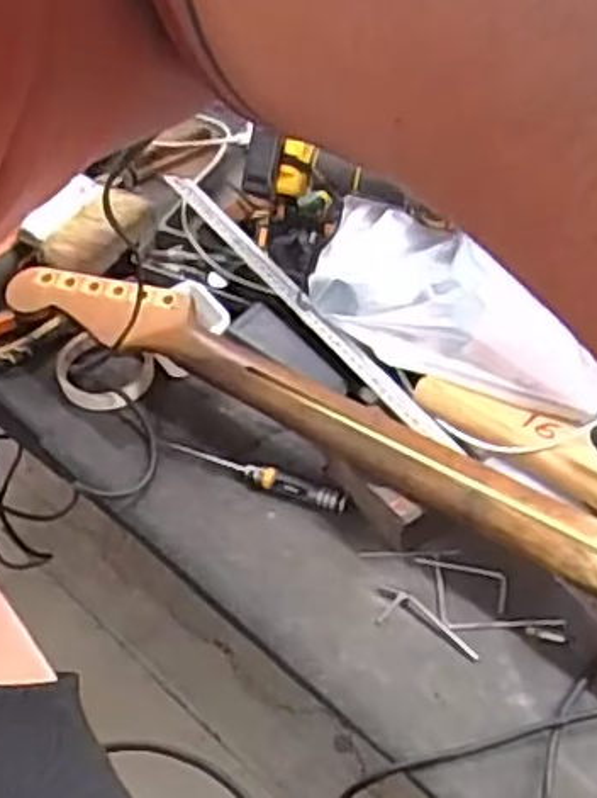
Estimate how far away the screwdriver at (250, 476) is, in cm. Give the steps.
Edges: (166, 443), (347, 506)
Physical span across the line of sight ≈ 16.3 cm
Apparent span = √((347 − 166)² + (506 − 443)²) = 192 px
Focal length ≈ 970 px
Distance = focal length × physical span ÷ apparent span = 970 × 16.3 ÷ 192 = 82.3 cm
